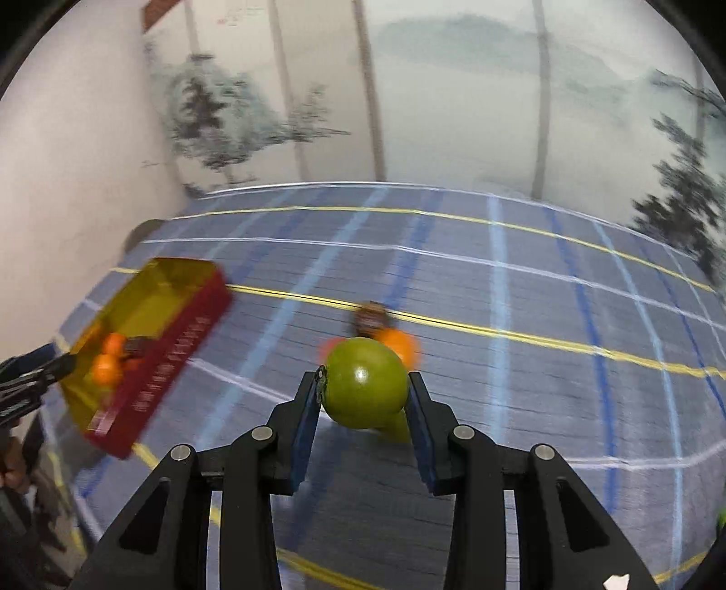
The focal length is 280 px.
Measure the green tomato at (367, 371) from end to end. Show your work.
True size ≈ 3.6 cm
Edge pixels: (362, 429), (370, 338)
Size in the image = √((370 - 362)² + (429 - 338)²) = 91 px
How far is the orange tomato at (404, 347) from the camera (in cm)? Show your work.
True size ≈ 3.4 cm
Edge pixels: (384, 328), (417, 360)
Size in the image = √((417 - 384)² + (360 - 328)²) = 46 px
Distance from the camera = focal length · true size / size in the image = 280 · 3.4 / 46 = 20.7 cm
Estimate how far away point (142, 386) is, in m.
0.189
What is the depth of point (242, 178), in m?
1.282
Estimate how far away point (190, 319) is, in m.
0.242
